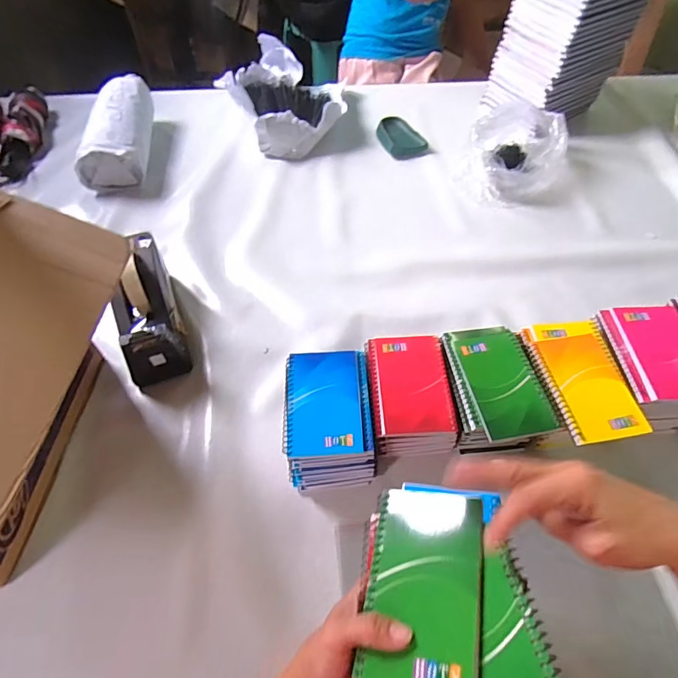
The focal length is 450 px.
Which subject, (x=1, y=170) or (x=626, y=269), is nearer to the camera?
(x=626, y=269)

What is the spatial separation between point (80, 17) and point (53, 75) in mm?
305

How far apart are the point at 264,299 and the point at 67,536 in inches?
15.11

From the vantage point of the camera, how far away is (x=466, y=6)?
4.028 ft

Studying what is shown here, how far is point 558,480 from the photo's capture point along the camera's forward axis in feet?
0.965

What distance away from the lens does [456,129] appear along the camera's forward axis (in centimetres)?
93.3

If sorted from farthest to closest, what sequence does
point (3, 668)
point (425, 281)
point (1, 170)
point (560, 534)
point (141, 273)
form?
point (1, 170), point (425, 281), point (141, 273), point (3, 668), point (560, 534)

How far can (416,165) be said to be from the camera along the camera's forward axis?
2.857ft

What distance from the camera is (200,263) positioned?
71.9cm

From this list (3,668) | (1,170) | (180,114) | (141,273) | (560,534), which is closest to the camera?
(560,534)

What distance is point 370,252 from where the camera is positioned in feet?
2.445

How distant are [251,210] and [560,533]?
674mm

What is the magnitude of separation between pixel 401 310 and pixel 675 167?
0.628m

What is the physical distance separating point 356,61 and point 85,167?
727 mm

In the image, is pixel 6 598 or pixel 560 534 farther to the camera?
pixel 6 598

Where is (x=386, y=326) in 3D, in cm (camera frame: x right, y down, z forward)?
(7.0, -1.8, 65.1)

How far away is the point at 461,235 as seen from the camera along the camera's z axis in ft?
2.524

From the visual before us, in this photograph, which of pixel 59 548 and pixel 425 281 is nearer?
pixel 59 548

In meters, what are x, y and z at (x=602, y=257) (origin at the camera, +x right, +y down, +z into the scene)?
(0.430, -0.132, 0.728)

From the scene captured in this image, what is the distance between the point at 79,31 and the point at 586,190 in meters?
1.832

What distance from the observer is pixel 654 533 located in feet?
0.919

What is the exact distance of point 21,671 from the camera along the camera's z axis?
0.427 meters

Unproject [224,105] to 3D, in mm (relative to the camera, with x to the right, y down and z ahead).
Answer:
(-252, -514, 983)
